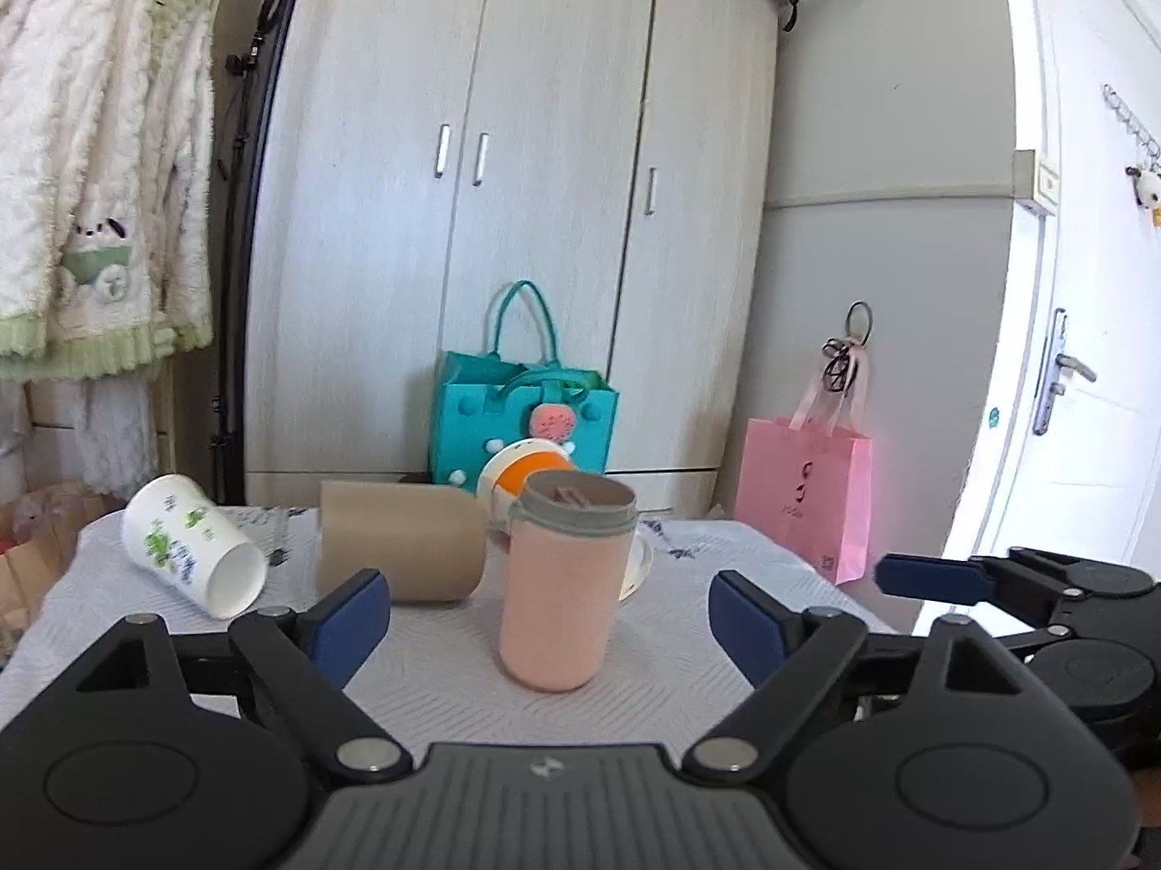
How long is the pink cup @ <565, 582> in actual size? around 121 mm
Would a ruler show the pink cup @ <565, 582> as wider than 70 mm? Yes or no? no
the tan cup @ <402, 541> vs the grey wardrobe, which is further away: It's the grey wardrobe.
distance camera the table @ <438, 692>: It's about 299 mm away.
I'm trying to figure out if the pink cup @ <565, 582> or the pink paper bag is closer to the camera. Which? The pink cup, I think.
